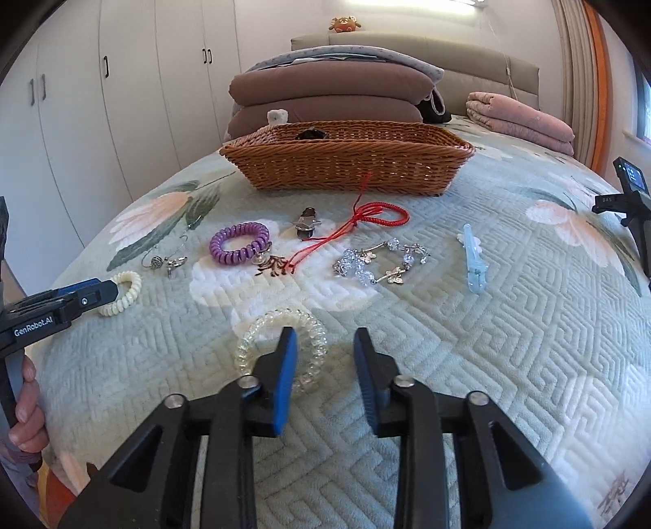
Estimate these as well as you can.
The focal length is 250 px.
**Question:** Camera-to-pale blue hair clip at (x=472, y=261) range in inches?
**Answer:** Roughly 6.4 inches.

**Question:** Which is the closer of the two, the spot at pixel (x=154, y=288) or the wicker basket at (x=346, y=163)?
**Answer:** The spot at pixel (x=154, y=288) is closer to the camera.

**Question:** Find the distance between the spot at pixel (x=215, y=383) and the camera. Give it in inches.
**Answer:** Estimated at 4.5 inches.

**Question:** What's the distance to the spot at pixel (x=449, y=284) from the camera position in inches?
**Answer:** The depth is 6.0 inches.

